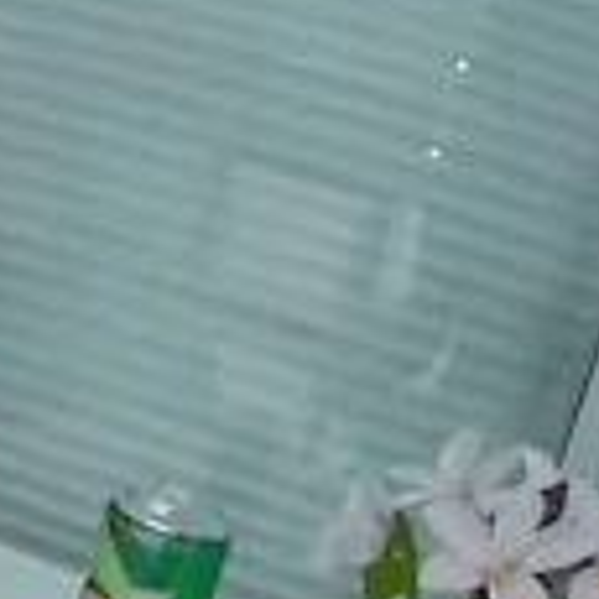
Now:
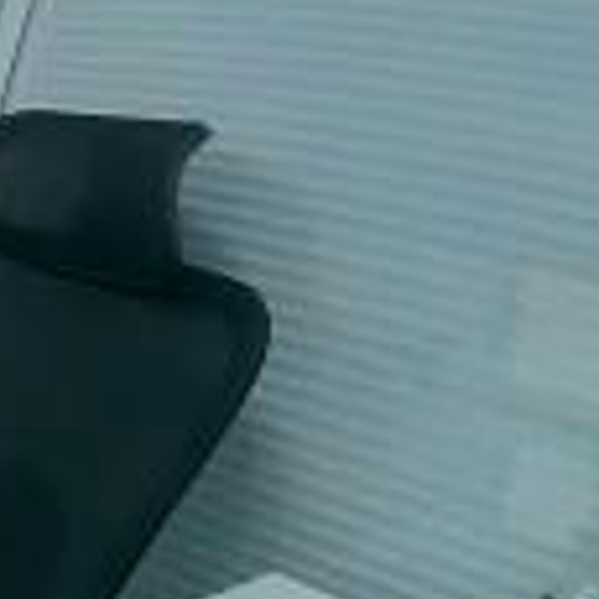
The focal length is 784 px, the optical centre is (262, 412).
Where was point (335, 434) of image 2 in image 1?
out of view
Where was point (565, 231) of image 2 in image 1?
[199, 64]
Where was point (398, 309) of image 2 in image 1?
out of view
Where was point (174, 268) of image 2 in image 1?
out of view
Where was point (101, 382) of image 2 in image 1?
out of view
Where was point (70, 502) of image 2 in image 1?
out of view
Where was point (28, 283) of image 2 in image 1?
out of view
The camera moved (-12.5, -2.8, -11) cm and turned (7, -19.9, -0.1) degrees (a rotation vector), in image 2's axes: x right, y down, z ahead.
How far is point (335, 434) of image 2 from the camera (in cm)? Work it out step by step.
In image 1: out of view, so can't triangulate
Estimated depth ≈ 78.8 cm
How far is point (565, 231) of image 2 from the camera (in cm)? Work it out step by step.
In image 1: (199, 64)
Lens distortion: too large to triangulate
Estimated depth ≈ 69.3 cm
